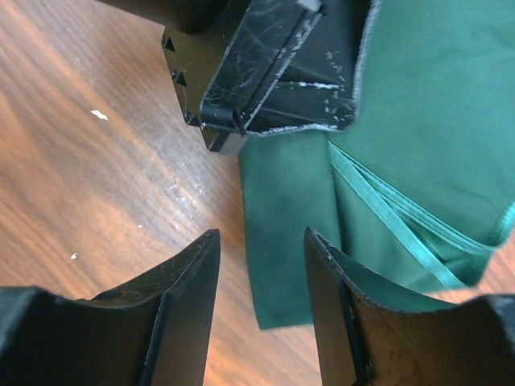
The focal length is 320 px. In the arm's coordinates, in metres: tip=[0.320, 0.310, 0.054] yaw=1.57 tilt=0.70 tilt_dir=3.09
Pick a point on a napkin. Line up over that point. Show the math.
Napkin: pixel (286, 233)
Where the gripper would land: (259, 220)
Gap right in the picture ≈ 0.016 m
Gap up in the picture ≈ -0.008 m
Picture right, in the arm's axes = (cos(yaw), sin(yaw)) = (cos(1.57), sin(1.57)) = (0.001, 1.000)
Picture up, in the arm's axes = (-sin(yaw), cos(yaw)) = (-1.000, 0.001)
Move = gap right × picture right + gap up × picture up = 0.016 × (0.001, 1.000) + (-0.008) × (-1.000, 0.001) = (0.008, 0.016) m
Target = tip + move = (0.320, 0.310) + (0.008, 0.016) = (0.328, 0.326) m
Length of the move = √(0.008² + 0.016²) = 0.018 m
Lined up to begin with (within 0.02 m)? 0.018 < 0.02, so yes
